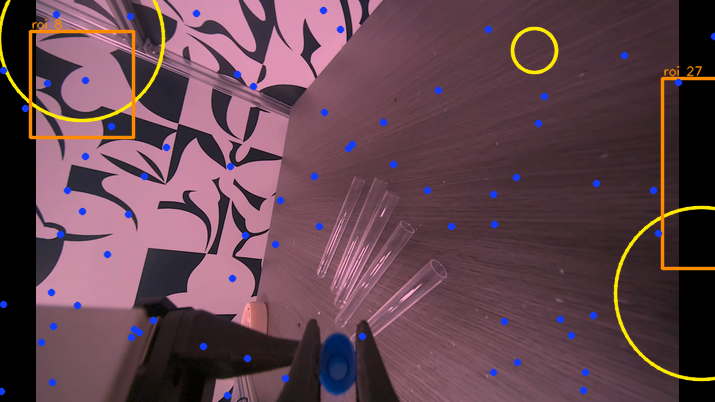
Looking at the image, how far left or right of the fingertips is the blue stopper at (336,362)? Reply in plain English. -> For the blue stopper at (336,362): 0.004 m left.
